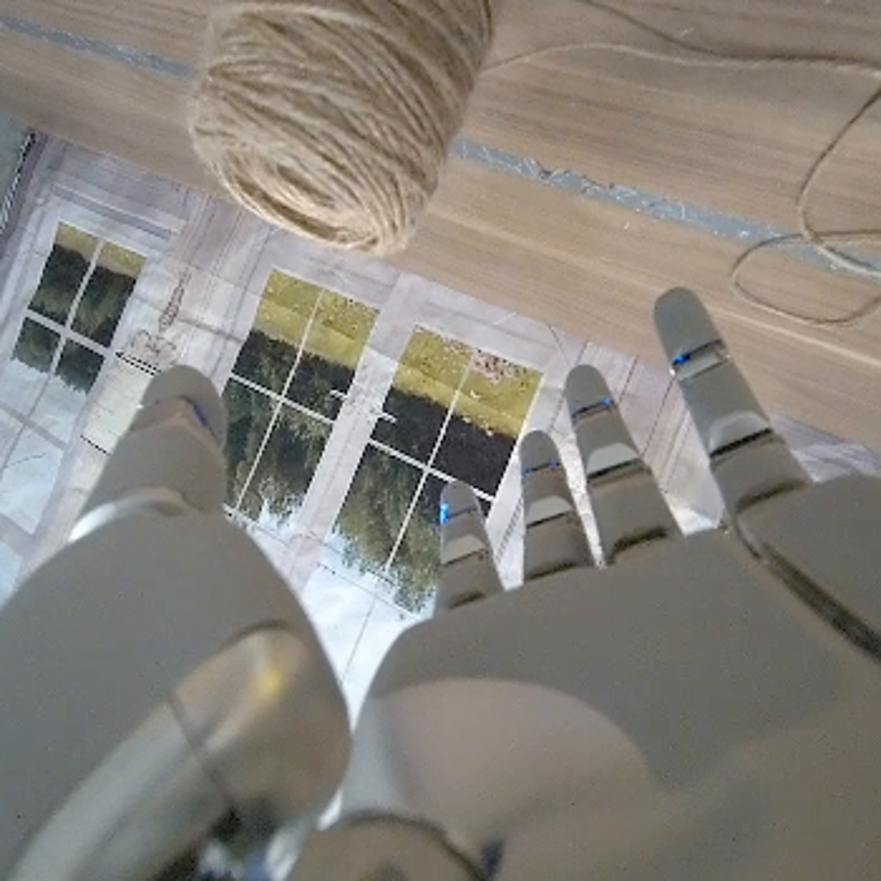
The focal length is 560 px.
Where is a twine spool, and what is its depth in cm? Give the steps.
Position in the image: (343, 51)
Endpoints: (206, 55), (462, 122)
Size in pixels = √((462 − 206)² + (122 − 55)²) = 265 px
Physical size ≈ 6.5 cm
Distance from the camera = focal length × physical size / size in pixels = 560 × 6.5 / 265 = 13.7 cm
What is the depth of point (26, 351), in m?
0.769
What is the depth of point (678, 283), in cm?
35.2
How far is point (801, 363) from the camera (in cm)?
37.9
